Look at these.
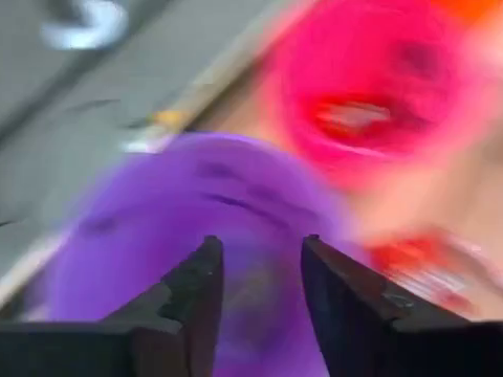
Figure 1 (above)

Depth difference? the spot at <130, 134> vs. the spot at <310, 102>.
97.7cm.
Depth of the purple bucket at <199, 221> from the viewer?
29.4cm.
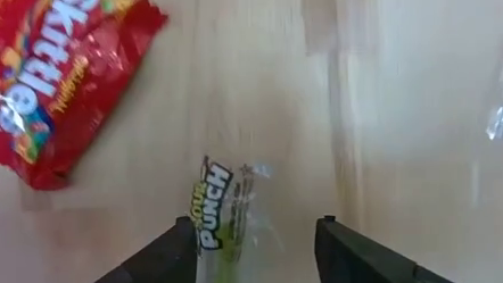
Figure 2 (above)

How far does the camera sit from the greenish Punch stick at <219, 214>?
11.9cm.
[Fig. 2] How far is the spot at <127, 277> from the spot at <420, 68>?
10.4cm.
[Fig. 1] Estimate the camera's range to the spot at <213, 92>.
36.8cm.
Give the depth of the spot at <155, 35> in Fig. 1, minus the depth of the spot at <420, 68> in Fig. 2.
138.2cm.
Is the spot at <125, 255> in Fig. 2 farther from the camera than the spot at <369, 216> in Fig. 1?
Nope.
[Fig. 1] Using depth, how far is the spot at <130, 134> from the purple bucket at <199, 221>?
114.3cm.
